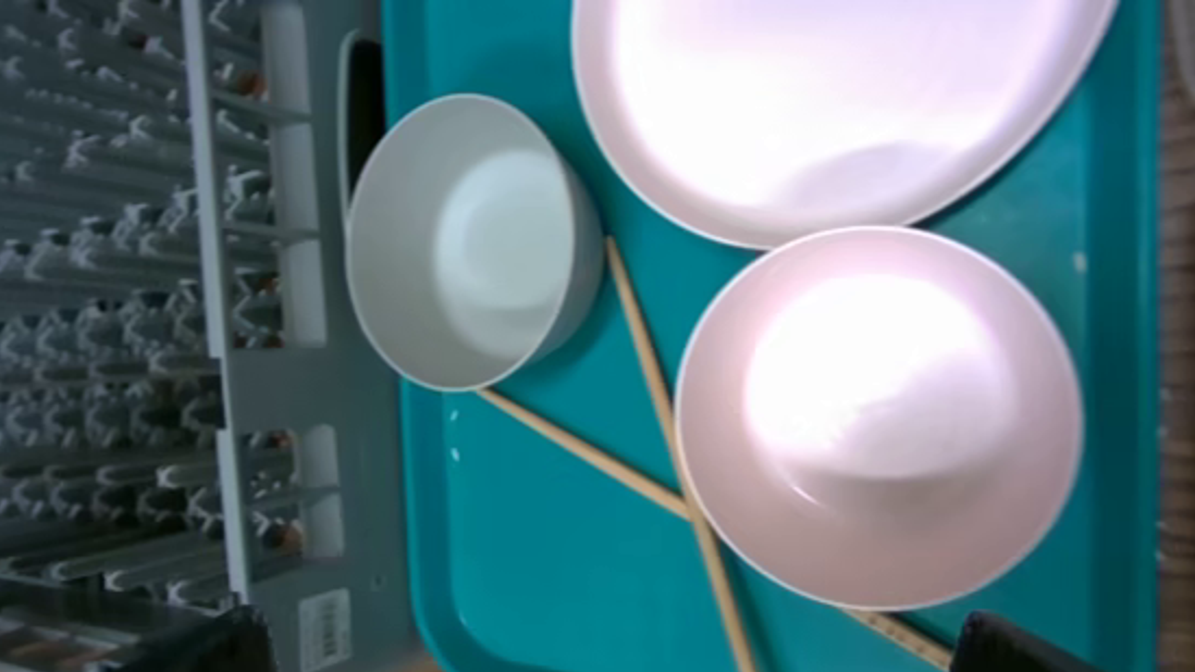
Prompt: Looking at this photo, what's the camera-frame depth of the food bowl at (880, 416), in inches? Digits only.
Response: 10.1

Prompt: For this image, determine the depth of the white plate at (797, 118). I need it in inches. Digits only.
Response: 10.4

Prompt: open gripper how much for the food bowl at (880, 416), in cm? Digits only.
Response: 12.0

